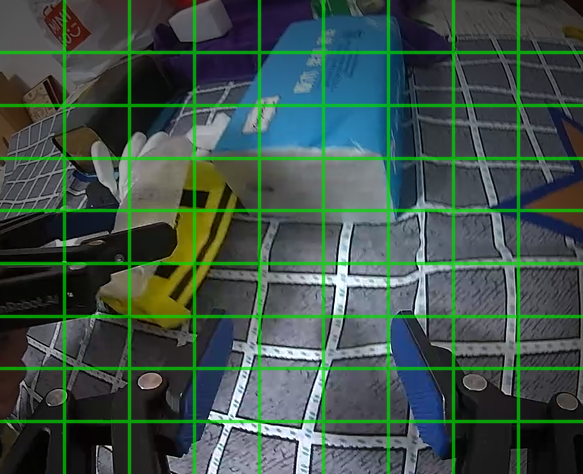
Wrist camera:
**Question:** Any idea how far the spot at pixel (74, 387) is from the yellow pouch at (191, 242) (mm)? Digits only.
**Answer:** 135

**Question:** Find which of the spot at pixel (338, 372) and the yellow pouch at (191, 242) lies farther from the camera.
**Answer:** yellow pouch at (191, 242)

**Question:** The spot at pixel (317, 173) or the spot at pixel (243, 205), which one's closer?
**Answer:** spot at pixel (317, 173)

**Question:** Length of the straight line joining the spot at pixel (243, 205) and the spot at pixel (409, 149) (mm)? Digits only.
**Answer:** 110

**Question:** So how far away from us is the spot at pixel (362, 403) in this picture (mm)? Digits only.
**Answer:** 121

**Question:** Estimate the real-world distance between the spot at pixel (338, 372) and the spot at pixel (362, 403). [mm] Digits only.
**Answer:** 19

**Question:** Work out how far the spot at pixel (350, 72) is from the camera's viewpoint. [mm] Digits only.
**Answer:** 161

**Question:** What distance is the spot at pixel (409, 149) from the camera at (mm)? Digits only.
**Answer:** 193

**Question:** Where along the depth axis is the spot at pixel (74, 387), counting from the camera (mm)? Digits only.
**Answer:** 174

